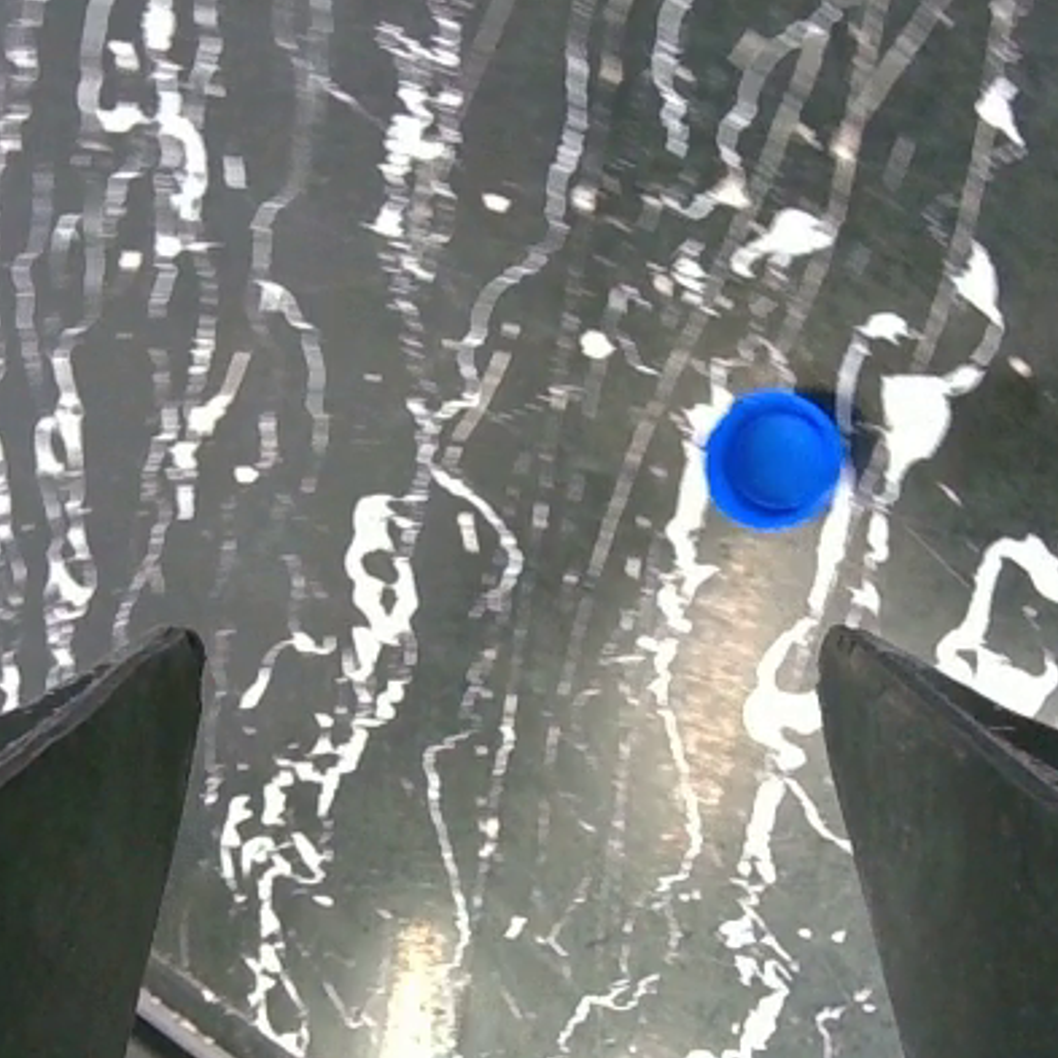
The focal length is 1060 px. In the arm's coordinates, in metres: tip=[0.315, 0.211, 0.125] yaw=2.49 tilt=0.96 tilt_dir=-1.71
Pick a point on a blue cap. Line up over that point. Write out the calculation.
Blue cap: at (776, 450)
Going straight down, the gripper lands at: (805, 572)
Error right in the image ~ -0.005 m
Error up in the image ~ 0.029 m
Image right, in the arm's axes = (cos(yaw), sin(yaw)) = (cos(2.49), sin(2.49)) = (-0.795, 0.606)
Image up, in the arm's axes = (-sin(yaw), cos(yaw)) = (-0.606, -0.795)
Move = error right * image right + error up * image up = -0.005 * (-0.795, 0.606) + 0.029 * (-0.606, -0.795) = (-0.014, -0.026) m
Target = tip + move = (0.315, 0.211) + (-0.014, -0.026) = (0.301, 0.185) m
Length of the move = sqrt((-0.014)**2 + (-0.026)**2) = 0.030 m
Already lined up (within 0.02 m)? 0.030 >= 0.02, so no
